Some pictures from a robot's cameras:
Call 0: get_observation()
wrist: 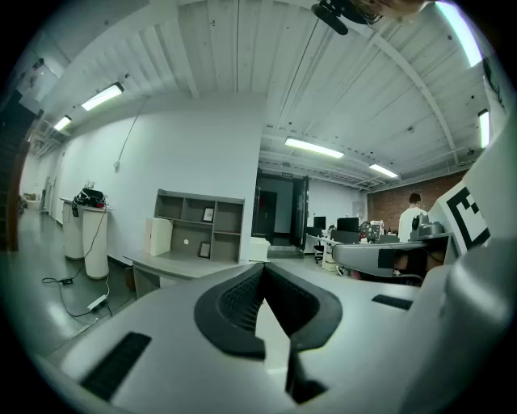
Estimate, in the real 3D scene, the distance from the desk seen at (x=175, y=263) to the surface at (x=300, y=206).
3.64 meters.
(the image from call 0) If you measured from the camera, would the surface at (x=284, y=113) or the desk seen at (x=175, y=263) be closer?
The desk seen at (x=175, y=263).
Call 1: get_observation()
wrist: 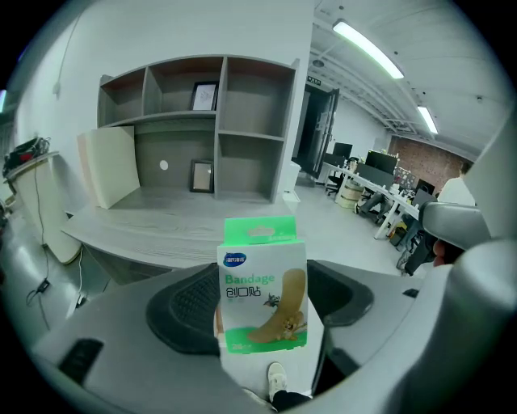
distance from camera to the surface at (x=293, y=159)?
4.01 meters.
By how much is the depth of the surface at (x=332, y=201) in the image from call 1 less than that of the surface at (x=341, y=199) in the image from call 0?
1.50 meters.
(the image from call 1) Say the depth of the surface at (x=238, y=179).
0.60 meters.
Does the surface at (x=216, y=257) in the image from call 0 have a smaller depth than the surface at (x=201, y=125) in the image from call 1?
No.
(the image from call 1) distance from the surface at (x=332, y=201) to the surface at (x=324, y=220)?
1.08 meters.
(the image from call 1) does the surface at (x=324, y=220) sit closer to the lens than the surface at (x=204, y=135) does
No.
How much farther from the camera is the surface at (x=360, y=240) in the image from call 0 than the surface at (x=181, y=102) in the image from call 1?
1.45 meters.
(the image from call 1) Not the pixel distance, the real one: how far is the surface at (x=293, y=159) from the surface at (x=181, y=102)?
4.09 meters.
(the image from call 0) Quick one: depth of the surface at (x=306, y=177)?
3.62 meters.
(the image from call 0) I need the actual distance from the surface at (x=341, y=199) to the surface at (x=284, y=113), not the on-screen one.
3.84 meters.
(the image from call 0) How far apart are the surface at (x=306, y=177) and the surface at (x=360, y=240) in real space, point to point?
2.37 meters.
